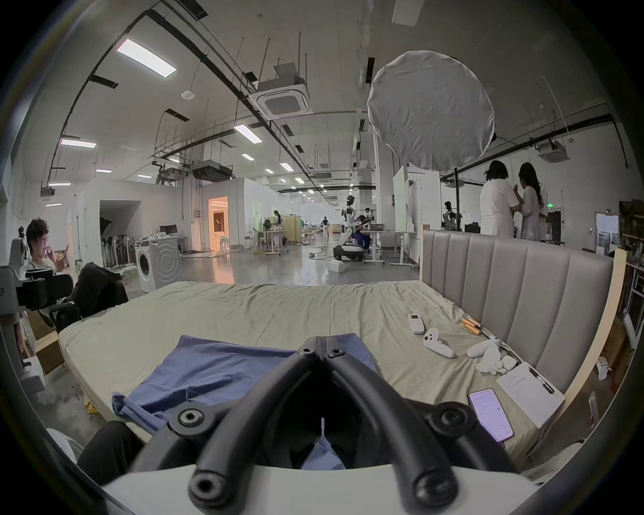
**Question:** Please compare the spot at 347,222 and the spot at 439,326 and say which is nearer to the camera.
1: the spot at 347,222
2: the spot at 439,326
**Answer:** 2

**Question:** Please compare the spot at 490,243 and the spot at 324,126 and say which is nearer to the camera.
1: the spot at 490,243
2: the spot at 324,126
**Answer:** 1

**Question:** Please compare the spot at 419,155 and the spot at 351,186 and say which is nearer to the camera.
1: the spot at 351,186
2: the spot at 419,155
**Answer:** 2

